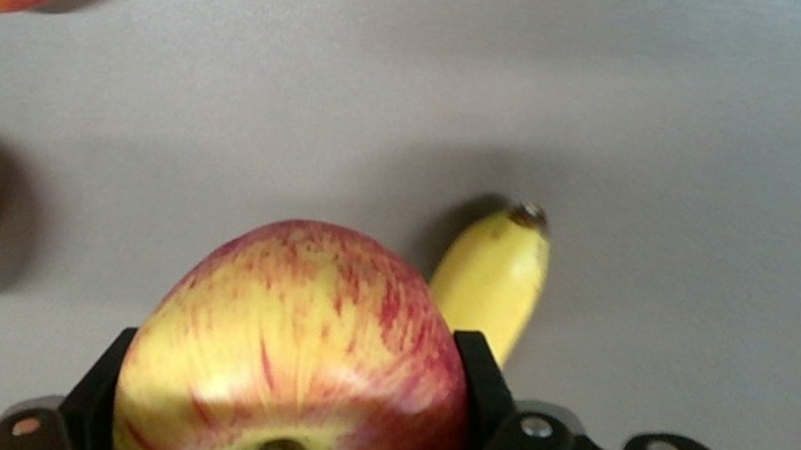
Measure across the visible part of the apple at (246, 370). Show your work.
True size: about 6.6 cm
Edge pixels: (120, 370), (462, 370)
Apparent size = 462 - 120 = 342 px
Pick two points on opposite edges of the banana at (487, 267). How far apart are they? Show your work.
True size: about 3.7 cm
Edge pixels: (450, 247), (539, 296)
Apparent size = sqrt((539 - 450)^2 + (296 - 247)^2) = 102 px
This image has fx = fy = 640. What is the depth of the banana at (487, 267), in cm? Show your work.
Distance from the camera = focal length * true size / apparent size = 640 * 3.7 / 102 = 23.2 cm
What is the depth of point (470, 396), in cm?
13.0
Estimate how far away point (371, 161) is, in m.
0.263
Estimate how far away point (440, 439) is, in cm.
11.6
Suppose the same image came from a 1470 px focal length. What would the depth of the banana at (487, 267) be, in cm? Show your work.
Distance from the camera = focal length * true size / apparent size = 1470 * 3.7 / 102 = 53.3 cm
